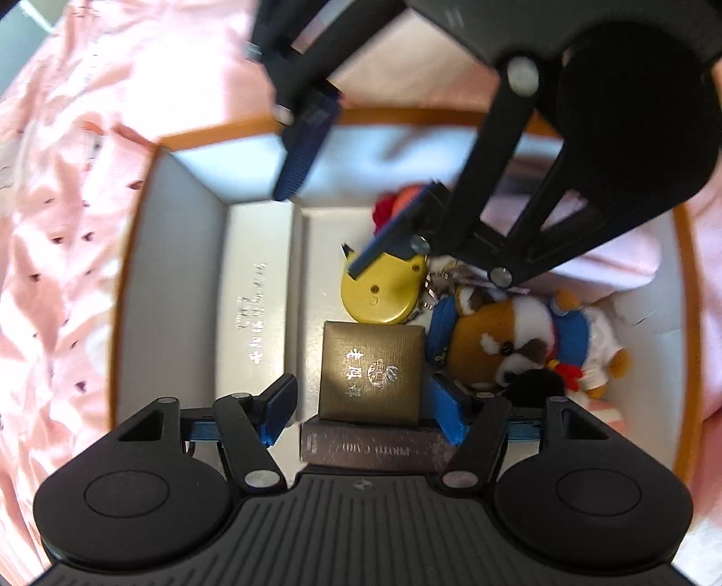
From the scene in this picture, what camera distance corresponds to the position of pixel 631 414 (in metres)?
0.13

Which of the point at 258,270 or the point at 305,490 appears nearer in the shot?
the point at 305,490

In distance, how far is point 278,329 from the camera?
8.15 inches

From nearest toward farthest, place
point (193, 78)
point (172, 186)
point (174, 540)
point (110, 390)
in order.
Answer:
point (174, 540) < point (110, 390) < point (172, 186) < point (193, 78)

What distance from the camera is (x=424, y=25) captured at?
0.16 metres

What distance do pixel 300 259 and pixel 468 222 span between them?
14.1 centimetres

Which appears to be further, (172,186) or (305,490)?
(172,186)

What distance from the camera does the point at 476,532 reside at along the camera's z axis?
0.152 ft

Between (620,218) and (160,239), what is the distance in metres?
0.21

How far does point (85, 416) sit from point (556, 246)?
0.29 meters

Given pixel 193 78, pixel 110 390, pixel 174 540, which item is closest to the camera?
pixel 174 540

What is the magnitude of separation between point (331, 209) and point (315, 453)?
0.495 ft

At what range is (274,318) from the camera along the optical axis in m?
0.21

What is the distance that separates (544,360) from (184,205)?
0.22 m

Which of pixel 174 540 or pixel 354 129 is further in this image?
pixel 354 129

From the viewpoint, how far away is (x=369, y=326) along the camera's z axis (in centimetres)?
14.2

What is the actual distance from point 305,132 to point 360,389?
0.10 meters

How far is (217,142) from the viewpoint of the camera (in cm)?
16.8

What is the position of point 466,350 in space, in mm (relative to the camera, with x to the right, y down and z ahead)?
(50, 23, 154)

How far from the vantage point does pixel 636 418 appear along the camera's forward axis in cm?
12.5

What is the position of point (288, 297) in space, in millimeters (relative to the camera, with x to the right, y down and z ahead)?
(-46, -3, 209)

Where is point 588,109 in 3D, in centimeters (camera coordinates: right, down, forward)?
(4.6, -4.0, 4.9)

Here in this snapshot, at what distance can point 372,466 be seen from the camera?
0.443ft
